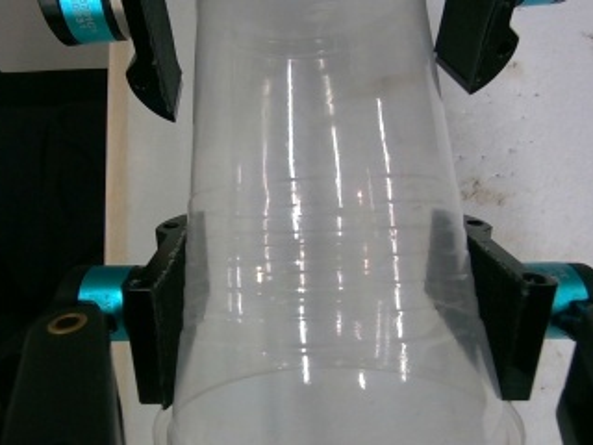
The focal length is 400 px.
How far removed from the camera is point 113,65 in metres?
0.216

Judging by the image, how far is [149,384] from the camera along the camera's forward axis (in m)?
0.074

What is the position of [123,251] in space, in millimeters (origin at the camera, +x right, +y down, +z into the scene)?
(-84, 14, 192)

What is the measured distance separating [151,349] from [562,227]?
199 mm

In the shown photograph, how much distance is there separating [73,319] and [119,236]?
0.141m

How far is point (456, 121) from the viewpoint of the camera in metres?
0.212

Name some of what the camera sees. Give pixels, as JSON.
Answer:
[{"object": "clear cup", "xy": [328, 279]}]

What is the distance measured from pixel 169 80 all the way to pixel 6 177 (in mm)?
314

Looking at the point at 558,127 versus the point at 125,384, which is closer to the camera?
the point at 125,384

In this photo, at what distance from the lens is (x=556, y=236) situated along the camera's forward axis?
0.645ft

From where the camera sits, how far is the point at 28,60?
909mm

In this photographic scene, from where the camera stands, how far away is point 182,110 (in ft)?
0.696

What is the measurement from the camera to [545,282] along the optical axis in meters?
0.070

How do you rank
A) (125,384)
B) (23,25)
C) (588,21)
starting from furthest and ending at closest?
1. (23,25)
2. (588,21)
3. (125,384)

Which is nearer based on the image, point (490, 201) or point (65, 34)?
point (65, 34)

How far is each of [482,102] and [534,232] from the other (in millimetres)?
72

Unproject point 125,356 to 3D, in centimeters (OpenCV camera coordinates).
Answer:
(-7.8, 6.1, 17.8)

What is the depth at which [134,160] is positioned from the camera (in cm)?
20.5
